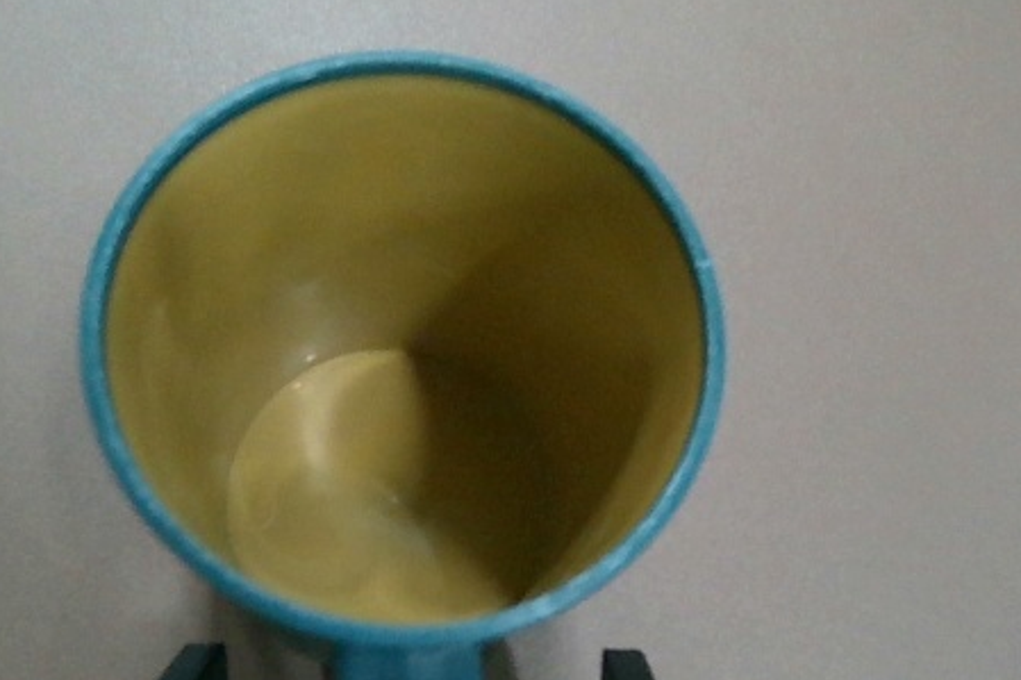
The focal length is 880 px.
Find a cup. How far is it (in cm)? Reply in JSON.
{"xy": [403, 321], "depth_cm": 19.6}
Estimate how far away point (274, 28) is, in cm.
24.7
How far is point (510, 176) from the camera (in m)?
0.142
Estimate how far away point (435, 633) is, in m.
0.095
